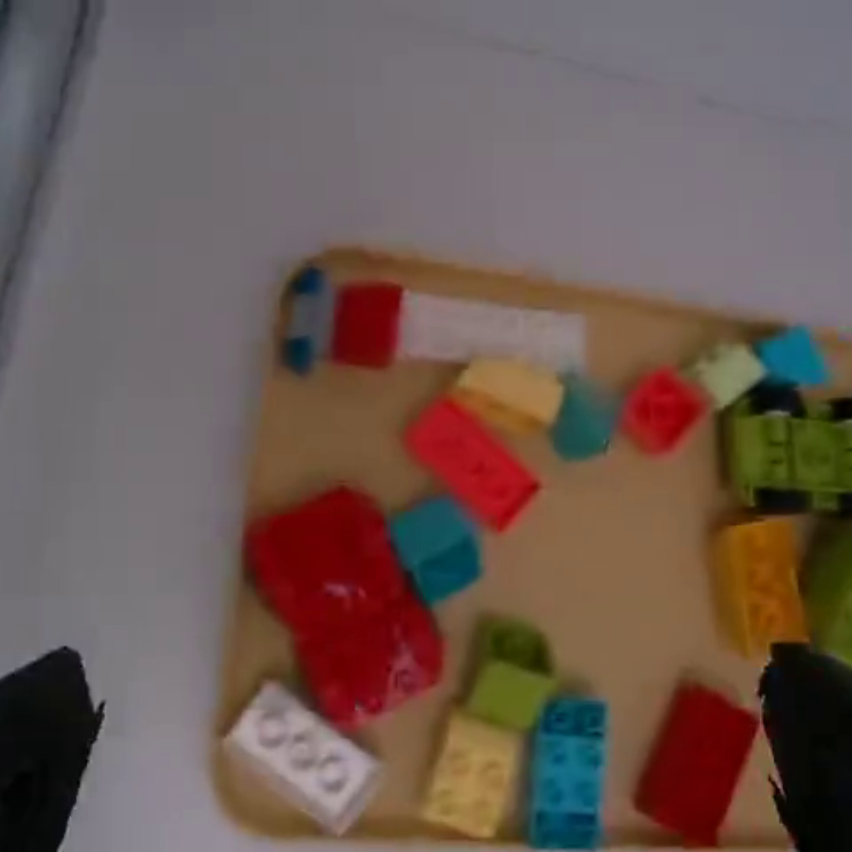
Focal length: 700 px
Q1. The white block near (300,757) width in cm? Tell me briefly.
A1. It's about 4 cm across.

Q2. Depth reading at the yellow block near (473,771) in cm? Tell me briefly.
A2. Close to 30 cm.

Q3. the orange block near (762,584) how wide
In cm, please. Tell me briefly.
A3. 4 cm, roughly.

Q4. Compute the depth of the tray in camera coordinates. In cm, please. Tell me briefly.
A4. Somewhere near 34 cm.

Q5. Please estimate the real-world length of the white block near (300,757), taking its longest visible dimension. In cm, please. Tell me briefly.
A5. That's around 7 cm.

